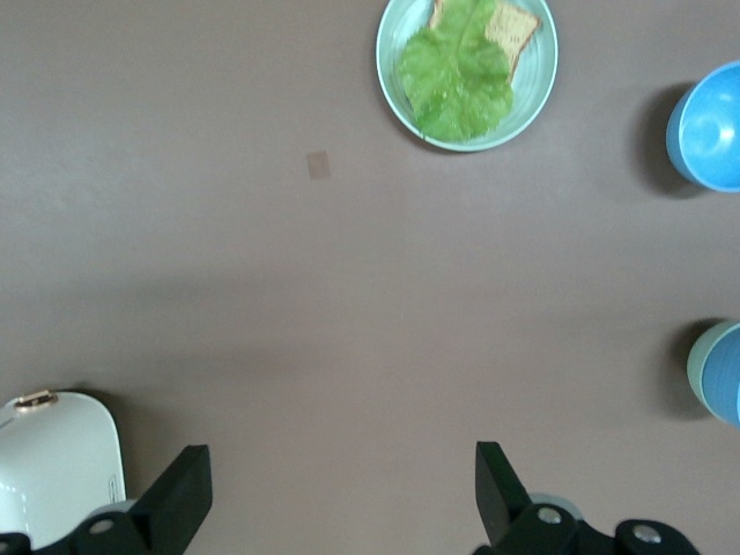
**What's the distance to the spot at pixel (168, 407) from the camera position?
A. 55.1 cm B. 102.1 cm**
A

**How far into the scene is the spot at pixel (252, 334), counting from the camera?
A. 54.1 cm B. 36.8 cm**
A

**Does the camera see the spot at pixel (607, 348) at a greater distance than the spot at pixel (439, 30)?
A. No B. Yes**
B

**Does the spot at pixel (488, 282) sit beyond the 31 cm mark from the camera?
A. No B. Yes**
B

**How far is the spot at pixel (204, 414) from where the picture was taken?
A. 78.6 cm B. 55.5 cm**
B

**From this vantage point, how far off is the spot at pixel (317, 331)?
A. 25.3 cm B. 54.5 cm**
B

